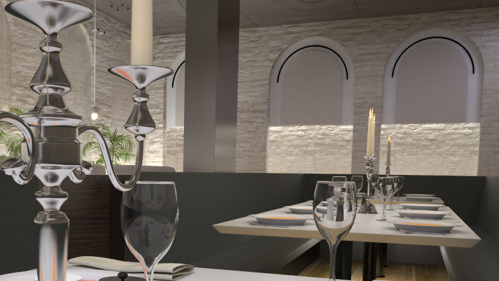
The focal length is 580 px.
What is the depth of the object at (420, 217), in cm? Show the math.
Opposite edges: (402, 216), (442, 217)
Physical size ~ 21.9 cm
Size in the image = sqrt((442 - 402)**2 + (217 - 216)**2) = 40 px
Distance = focal length * physical size / size in the image = 580 * 21.9 / 40 = 317.6 cm
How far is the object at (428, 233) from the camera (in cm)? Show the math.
Opposite edges: (398, 230), (446, 233)
Physical size ~ 19.9 cm
Size in the image = sqrt((446 - 398)**2 + (233 - 230)**2) = 48 px
Distance = focal length * physical size / size in the image = 580 * 19.9 / 48 = 240.5 cm
